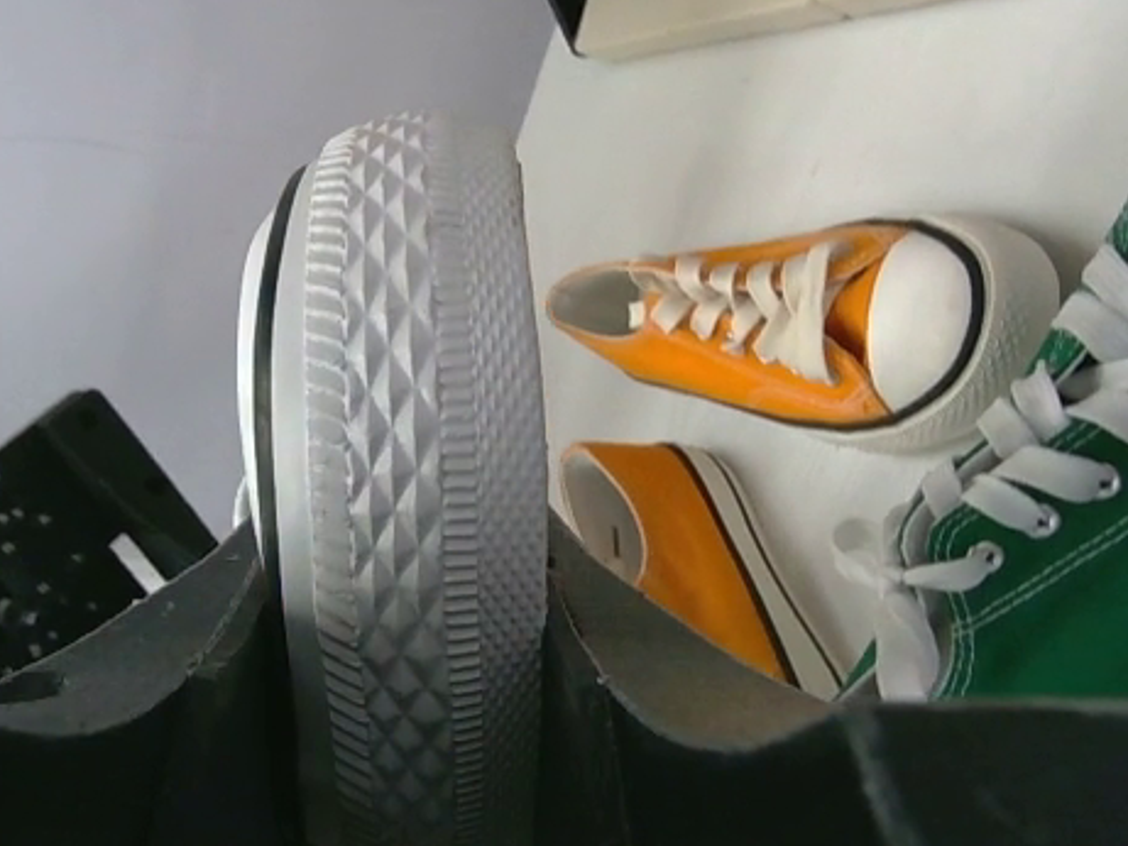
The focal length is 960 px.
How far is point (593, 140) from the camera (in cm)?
65.2
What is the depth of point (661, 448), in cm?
45.9
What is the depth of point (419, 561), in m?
0.087
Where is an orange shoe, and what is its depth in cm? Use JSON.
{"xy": [869, 333], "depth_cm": 33.6}
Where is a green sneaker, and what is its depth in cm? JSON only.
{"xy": [1046, 568], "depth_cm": 25.3}
